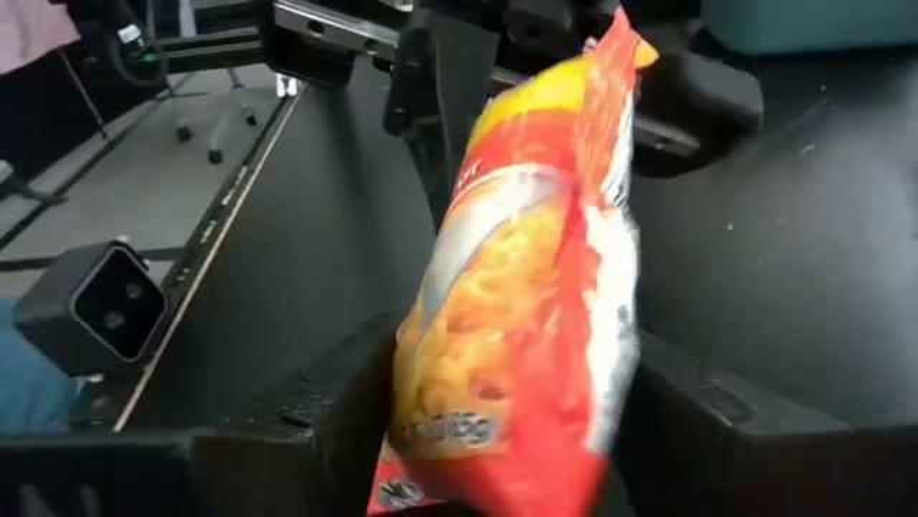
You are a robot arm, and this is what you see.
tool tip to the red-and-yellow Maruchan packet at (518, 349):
37 mm
